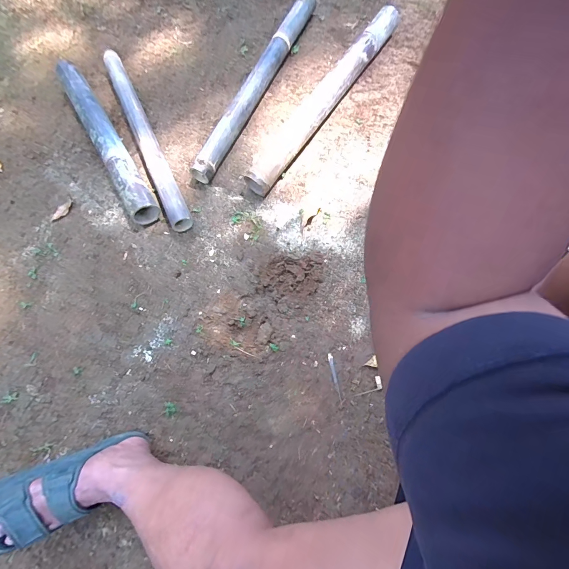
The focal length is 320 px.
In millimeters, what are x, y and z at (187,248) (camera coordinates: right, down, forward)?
(-251, -93, 823)

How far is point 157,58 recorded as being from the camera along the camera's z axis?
1.03 metres

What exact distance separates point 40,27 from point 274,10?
0.80 metres

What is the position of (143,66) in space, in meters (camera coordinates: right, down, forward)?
(-0.451, -0.695, 1.018)

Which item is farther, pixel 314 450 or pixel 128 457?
pixel 314 450

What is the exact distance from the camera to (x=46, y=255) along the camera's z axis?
828mm

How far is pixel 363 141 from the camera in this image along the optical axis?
89.4 cm

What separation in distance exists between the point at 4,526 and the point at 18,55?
4.364 ft

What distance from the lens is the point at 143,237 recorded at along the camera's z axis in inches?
32.75

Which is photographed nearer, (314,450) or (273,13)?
(314,450)

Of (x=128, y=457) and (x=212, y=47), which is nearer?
(x=128, y=457)

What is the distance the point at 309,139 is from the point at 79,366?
0.80 meters

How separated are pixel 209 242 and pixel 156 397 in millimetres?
387

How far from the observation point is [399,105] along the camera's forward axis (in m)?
0.92

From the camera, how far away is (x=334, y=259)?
784 millimetres

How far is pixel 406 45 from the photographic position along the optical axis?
3.236 ft

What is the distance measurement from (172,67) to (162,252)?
0.64m

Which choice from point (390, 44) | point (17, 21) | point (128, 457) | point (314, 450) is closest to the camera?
point (128, 457)

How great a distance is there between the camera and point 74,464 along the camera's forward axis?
55.3cm

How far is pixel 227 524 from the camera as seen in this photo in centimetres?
39.6

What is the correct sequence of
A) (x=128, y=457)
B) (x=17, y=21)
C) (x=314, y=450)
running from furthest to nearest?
(x=17, y=21), (x=314, y=450), (x=128, y=457)

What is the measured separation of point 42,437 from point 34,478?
0.583 feet

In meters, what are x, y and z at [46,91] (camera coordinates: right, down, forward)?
(-0.748, -0.606, 1.000)
